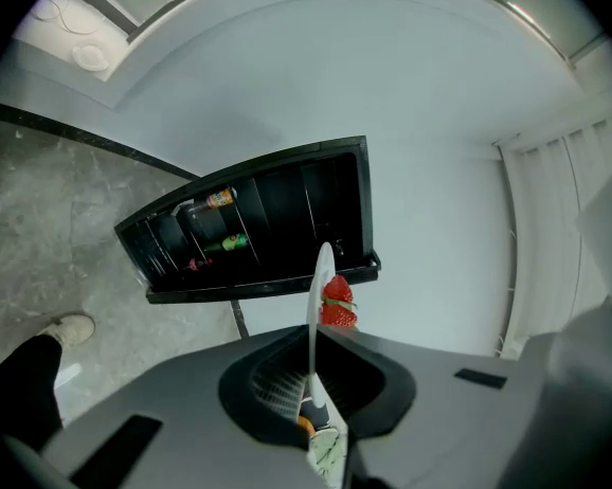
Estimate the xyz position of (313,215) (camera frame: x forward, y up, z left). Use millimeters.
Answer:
(667, 124, -33)

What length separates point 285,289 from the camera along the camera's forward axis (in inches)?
19.36

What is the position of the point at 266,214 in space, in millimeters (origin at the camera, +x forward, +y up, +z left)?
(680, 132, 173)

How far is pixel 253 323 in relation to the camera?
1273mm

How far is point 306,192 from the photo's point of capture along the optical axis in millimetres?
633

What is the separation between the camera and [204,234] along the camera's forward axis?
70.5 centimetres

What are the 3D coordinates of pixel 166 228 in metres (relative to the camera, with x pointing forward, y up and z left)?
(0.582, 0.076, 0.615)

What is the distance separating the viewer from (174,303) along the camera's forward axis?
23.21 inches

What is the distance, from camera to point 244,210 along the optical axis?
670 millimetres

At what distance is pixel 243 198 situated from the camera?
64.9cm

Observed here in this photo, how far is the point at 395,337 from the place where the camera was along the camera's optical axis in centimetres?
110.3

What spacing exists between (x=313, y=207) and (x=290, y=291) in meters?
0.354

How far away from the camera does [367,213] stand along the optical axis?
0.422 meters
